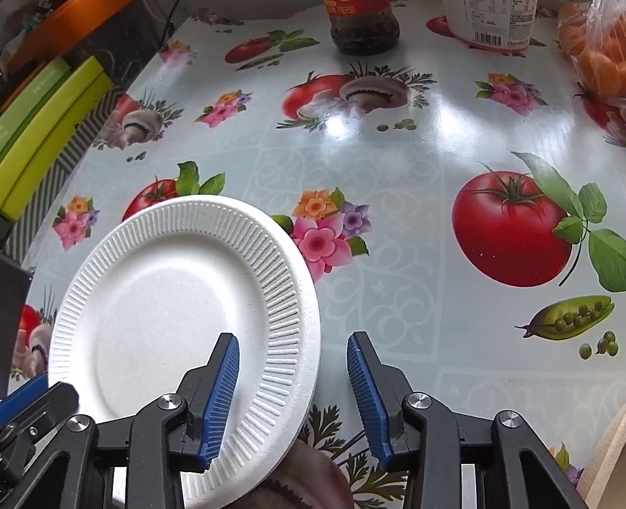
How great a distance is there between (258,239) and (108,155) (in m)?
0.241

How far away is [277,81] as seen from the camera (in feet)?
0.851

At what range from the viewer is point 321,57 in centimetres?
26.3

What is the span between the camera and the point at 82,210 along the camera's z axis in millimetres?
248

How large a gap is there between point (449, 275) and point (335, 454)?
0.094 meters

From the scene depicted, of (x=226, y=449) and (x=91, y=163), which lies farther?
(x=91, y=163)

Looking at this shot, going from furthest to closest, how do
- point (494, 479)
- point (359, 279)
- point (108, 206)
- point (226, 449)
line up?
point (108, 206)
point (359, 279)
point (226, 449)
point (494, 479)

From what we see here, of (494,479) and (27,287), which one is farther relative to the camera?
(27,287)

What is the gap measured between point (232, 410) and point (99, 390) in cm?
9.1

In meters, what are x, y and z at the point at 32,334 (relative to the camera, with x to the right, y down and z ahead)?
(-0.261, 0.075, 0.200)

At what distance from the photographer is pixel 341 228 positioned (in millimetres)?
164

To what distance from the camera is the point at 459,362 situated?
116 mm

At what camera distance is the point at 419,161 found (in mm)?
170

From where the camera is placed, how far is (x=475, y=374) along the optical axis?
0.368 feet

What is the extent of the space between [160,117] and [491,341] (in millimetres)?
359

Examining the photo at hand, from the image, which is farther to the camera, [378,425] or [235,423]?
[235,423]

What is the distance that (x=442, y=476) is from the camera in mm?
51

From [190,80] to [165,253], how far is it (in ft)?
0.870

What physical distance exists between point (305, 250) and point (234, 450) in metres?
0.103

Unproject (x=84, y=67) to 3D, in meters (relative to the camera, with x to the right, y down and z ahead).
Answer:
(-0.343, -0.292, 0.322)

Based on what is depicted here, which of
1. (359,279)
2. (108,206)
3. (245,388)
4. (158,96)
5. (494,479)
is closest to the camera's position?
(494,479)

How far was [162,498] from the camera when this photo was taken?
0.042m

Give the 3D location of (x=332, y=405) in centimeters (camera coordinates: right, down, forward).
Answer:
(0.9, 6.4, 12.4)
